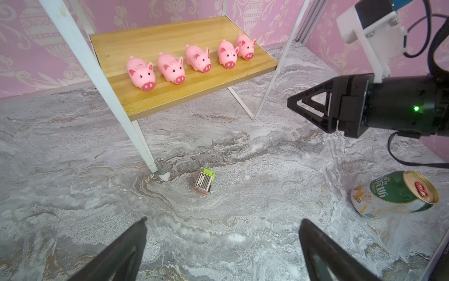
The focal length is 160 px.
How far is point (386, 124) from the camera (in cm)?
17.3
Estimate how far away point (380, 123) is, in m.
0.178
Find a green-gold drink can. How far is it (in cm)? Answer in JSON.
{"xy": [393, 194], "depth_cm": 27.9}
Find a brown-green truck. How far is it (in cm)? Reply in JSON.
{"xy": [204, 182], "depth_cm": 29.9}
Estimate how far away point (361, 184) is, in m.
0.350
